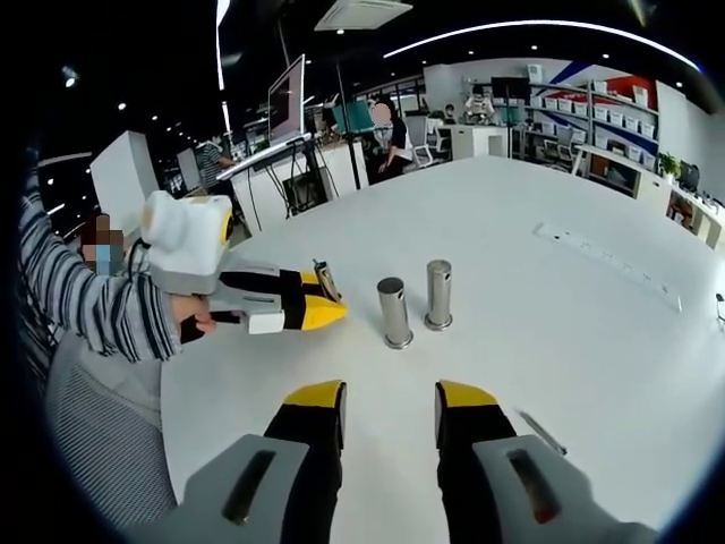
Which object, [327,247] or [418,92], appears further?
[418,92]

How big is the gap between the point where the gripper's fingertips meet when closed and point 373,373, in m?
0.067

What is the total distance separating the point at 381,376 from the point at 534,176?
73.5 cm

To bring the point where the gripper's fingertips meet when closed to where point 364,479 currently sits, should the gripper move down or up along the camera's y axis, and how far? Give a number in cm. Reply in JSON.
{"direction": "down", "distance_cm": 7.4}

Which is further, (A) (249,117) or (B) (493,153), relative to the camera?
(A) (249,117)

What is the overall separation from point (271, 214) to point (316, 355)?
79.10 inches

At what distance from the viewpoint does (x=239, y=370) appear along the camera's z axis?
205mm

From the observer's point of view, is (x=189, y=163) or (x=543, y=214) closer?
(x=543, y=214)

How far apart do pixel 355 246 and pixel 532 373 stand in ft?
0.962

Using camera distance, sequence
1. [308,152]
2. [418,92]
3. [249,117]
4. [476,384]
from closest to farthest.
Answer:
[476,384]
[308,152]
[249,117]
[418,92]

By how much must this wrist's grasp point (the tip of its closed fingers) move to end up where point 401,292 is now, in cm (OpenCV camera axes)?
(1.4, -5.0, 4.7)

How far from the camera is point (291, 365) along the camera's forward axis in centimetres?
20.5

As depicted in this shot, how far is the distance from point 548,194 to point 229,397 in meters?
0.703

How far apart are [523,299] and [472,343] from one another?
0.085m

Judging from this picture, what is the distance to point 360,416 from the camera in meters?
0.159

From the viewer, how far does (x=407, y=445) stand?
0.444 feet

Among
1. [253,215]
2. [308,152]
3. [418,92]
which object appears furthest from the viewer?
[418,92]

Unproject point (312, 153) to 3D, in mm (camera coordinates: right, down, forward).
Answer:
(-221, -420, 718)

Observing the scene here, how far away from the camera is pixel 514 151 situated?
3780 millimetres

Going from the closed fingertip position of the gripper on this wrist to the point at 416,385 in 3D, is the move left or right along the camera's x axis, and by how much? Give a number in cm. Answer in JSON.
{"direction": "right", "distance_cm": 2.7}

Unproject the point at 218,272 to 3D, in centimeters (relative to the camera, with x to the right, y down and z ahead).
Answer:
(-12.7, -0.4, 16.1)

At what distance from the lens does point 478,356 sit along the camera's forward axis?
18.3 cm

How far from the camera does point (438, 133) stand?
3.122m

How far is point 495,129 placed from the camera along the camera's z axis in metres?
2.819

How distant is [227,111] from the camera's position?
10.193ft

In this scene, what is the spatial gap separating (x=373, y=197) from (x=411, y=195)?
0.090m

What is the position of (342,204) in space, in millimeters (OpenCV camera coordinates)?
(-80, -168, 534)
